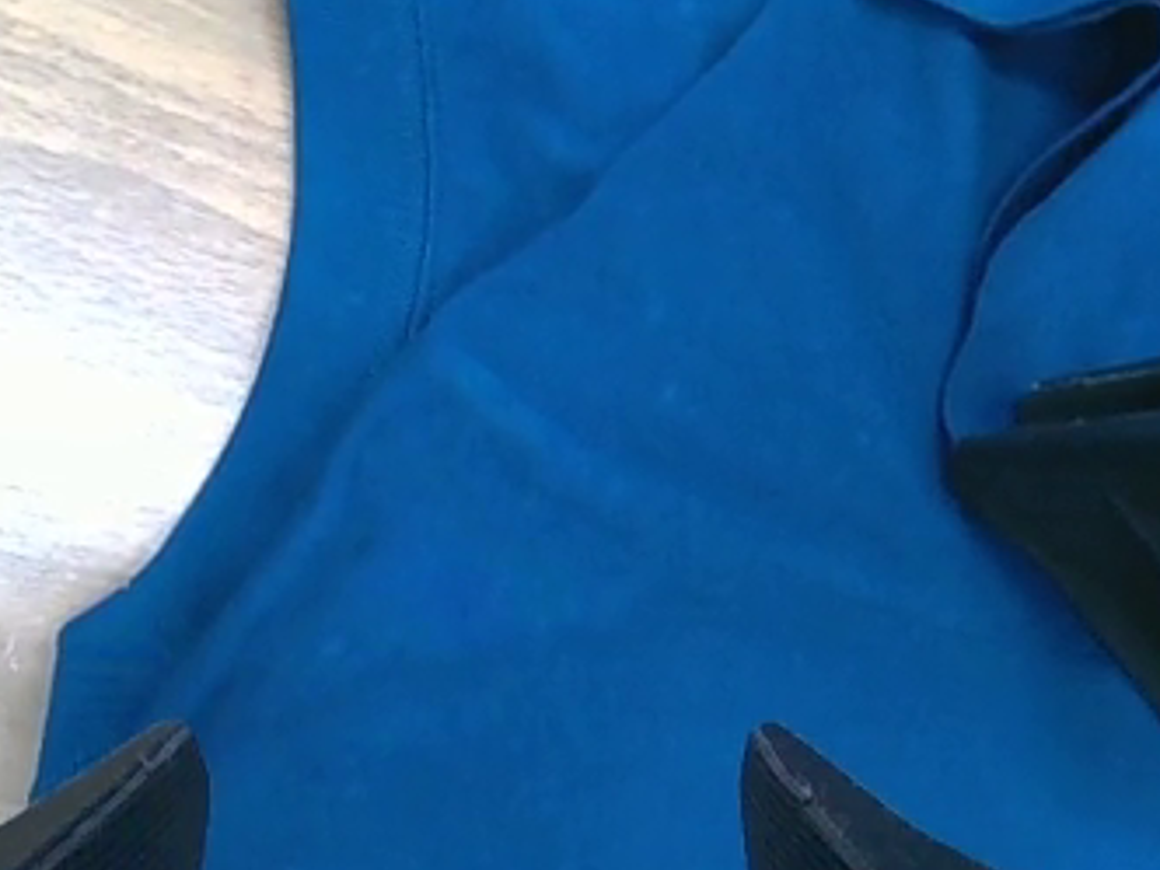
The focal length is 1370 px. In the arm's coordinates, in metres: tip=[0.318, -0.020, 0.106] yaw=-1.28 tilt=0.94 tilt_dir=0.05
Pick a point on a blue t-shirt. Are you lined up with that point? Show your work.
Blue t-shirt: pixel (787, 92)
Spot straight below the gripper: (332, 706)
Offset right in the image ≈ 0.085 m
Offset up in the image ≈ 0.111 m
Image right, in the arm's axes = (cos(yaw), sin(yaw)) = (cos(-1.28), sin(-1.28)) = (0.287, -0.958)
Image up, in the arm's axes = (-sin(yaw), cos(yaw)) = (0.958, 0.287)
Move = offset right × image right + offset up × image up = 0.085 × (0.287, -0.958) + 0.111 × (0.958, 0.287) = (0.131, -0.050) m
Target = tip + move = (0.318, -0.020) + (0.131, -0.050) = (0.449, -0.070) m
Length of the move = √(0.131² + (-0.050)²) = 0.140 m
Lined up (within 0.02 m)? 0.140 ≥ 0.02, so no
